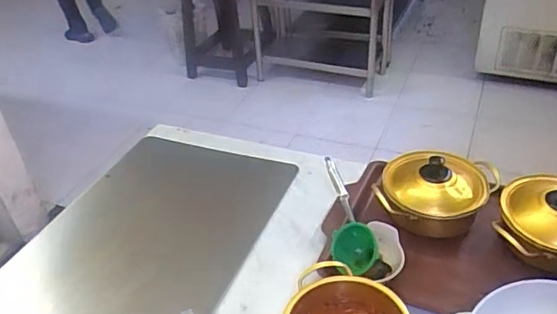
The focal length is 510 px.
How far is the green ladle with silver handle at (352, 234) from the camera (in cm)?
86.6
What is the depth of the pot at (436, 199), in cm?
89.9
